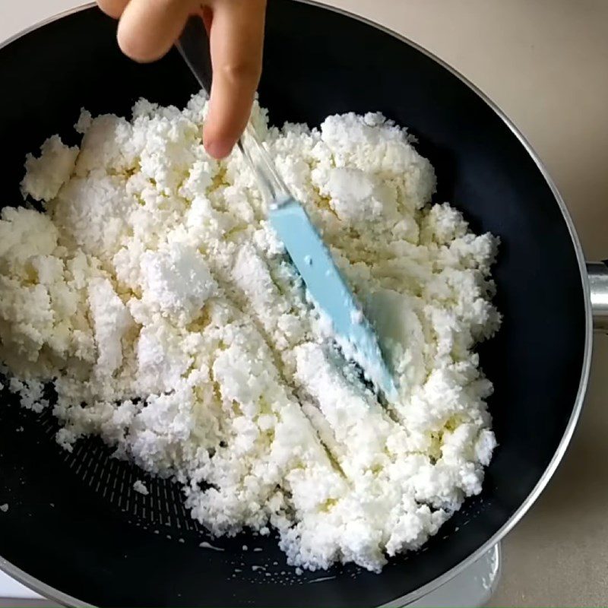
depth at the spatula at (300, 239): 50.5 cm
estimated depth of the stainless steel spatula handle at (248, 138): 51.3 cm
